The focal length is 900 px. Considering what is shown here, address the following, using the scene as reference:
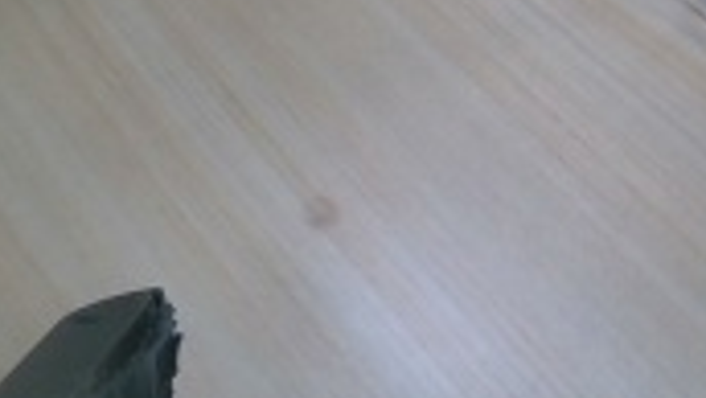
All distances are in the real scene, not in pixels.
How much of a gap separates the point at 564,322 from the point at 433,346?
0.86 inches

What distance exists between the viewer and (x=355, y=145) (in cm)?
16.0

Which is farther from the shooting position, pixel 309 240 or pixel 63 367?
pixel 309 240

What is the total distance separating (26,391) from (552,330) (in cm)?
8.9

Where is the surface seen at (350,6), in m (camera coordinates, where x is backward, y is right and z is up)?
(-0.176, 0.000, 0.037)

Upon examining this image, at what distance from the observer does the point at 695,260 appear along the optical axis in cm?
14.7

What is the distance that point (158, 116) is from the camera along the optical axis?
0.164 meters

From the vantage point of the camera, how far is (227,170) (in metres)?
0.158

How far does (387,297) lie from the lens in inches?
5.71

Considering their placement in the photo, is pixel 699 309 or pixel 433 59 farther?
pixel 433 59

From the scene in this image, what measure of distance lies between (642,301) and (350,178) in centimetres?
5.3

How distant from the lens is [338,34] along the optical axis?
6.81 inches

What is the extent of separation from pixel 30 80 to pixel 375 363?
0.277ft

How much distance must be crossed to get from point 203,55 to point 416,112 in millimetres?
42

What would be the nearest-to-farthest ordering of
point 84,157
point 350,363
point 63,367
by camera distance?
point 63,367 → point 350,363 → point 84,157

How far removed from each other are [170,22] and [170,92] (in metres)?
0.017

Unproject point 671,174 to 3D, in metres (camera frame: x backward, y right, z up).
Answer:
(-0.156, 0.056, 0.004)

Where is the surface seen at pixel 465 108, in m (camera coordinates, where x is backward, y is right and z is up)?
(-0.164, 0.021, 0.016)

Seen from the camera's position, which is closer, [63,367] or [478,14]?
[63,367]

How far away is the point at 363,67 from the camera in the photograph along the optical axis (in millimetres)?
169

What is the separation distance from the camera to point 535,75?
167 millimetres

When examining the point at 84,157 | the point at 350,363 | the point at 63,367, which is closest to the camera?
the point at 63,367

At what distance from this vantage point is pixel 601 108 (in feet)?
0.535
